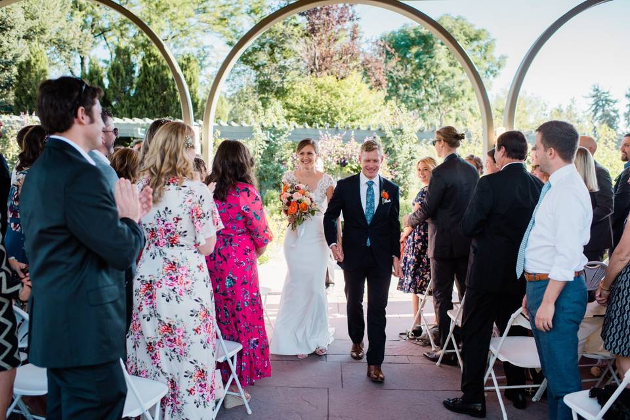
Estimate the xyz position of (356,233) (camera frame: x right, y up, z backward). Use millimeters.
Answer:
(344, -192, -4168)

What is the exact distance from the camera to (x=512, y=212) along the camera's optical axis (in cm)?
334

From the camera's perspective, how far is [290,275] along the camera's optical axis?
4.89 metres

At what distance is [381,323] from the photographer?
4062mm

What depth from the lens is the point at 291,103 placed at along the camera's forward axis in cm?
1998

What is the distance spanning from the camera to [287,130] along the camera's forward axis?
1357 centimetres

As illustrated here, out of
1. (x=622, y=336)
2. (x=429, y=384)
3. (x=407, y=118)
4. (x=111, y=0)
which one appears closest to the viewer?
(x=622, y=336)

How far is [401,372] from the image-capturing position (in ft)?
14.1

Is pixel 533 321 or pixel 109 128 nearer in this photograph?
pixel 533 321

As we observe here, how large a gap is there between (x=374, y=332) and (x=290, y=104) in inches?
665

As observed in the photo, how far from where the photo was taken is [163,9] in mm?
20047

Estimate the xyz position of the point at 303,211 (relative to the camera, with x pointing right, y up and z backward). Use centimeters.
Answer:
(-11, -2, -475)

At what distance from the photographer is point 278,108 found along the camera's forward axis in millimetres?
16281

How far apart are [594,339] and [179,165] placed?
2948 mm

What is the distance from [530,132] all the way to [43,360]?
40.8 ft

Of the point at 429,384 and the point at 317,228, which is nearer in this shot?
the point at 429,384

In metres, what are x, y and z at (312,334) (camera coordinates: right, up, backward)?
(-0.02, -1.18, -4.79)

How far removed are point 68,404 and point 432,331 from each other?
3715mm

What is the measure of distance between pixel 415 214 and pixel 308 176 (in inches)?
46.0

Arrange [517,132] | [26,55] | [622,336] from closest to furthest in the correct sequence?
1. [622,336]
2. [517,132]
3. [26,55]

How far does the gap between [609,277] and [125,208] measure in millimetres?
2548

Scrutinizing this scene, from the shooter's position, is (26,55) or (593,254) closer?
(593,254)

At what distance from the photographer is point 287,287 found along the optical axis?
488 centimetres
